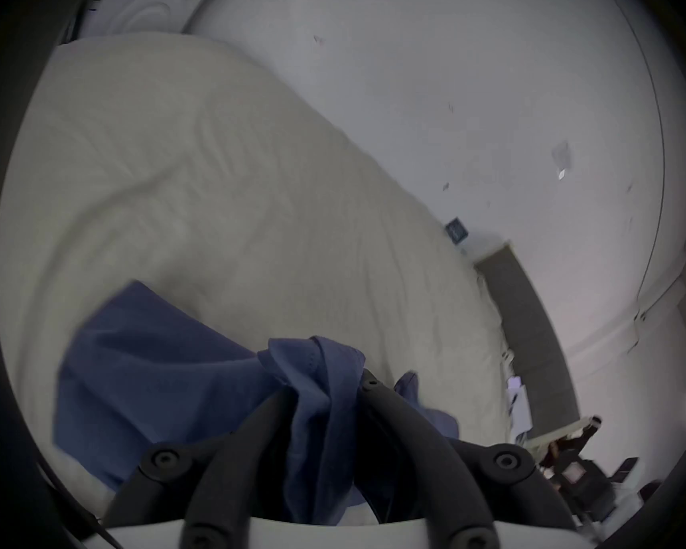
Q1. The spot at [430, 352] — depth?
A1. Roughly 38.9 cm from the viewpoint.

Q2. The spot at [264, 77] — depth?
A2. Roughly 54.5 cm from the viewpoint.

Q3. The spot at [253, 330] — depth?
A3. Roughly 18.2 cm from the viewpoint.

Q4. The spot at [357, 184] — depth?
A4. Roughly 54.0 cm from the viewpoint.

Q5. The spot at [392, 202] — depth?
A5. Roughly 68.9 cm from the viewpoint.

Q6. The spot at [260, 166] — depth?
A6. Roughly 29.3 cm from the viewpoint.

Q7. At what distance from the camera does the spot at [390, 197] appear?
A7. 70.9 cm or so.

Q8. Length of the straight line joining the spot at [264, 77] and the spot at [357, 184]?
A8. Straight line: 53.7 cm.

